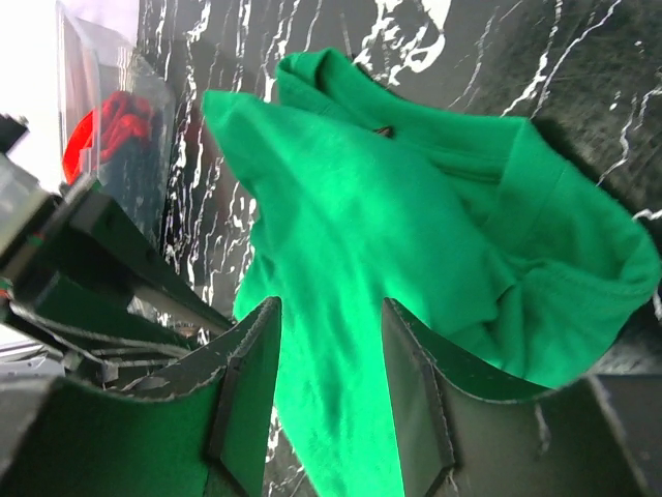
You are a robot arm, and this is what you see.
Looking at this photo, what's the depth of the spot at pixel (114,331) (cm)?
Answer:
20.5 cm
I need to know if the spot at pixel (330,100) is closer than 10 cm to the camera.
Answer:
No
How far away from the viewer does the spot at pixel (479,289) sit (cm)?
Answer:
15.9 cm
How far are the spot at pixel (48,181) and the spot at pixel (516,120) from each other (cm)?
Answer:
79.2 cm
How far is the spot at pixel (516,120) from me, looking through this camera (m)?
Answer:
0.151 m
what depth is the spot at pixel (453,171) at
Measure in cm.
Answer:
18.4 cm
